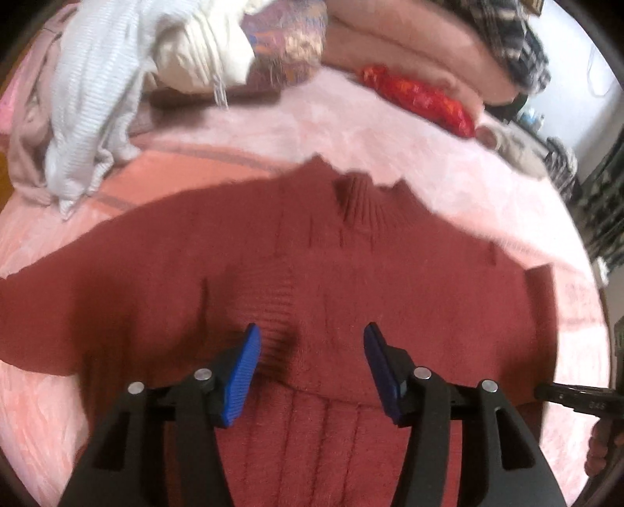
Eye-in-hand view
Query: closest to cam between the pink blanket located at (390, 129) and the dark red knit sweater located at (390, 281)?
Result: dark red knit sweater
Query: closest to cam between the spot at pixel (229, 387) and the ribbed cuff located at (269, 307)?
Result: spot at pixel (229, 387)
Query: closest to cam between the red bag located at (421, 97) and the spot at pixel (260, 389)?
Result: spot at pixel (260, 389)
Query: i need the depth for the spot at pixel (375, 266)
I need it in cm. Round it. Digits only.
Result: 20
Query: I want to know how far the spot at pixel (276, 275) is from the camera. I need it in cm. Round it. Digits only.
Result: 18
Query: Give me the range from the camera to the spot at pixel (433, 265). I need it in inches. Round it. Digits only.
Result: 8
